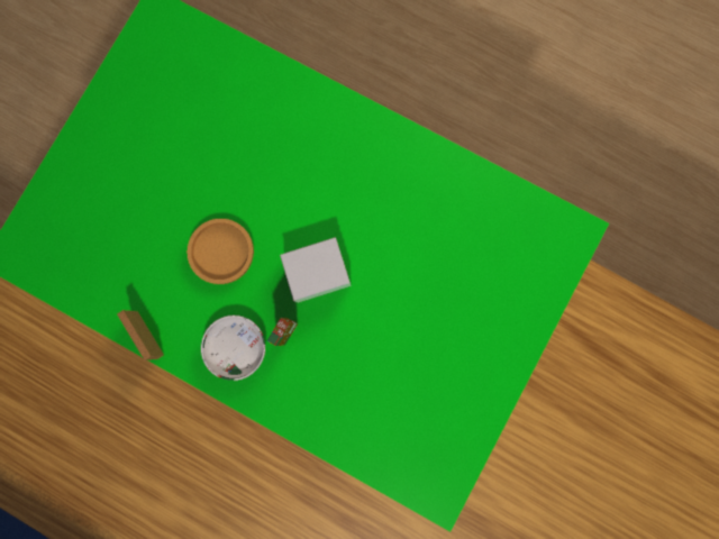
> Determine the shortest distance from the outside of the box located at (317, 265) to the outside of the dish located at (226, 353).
2.1 inches
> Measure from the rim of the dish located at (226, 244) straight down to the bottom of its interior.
0.4 inches
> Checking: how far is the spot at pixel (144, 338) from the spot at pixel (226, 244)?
5.6 inches
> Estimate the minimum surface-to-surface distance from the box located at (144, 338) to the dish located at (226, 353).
1.9 inches
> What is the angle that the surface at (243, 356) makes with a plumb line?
90 degrees
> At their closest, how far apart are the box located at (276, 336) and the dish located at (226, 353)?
0.5 inches
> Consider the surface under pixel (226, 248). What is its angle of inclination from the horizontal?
0 degrees
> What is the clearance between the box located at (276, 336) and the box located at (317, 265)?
0.9 inches
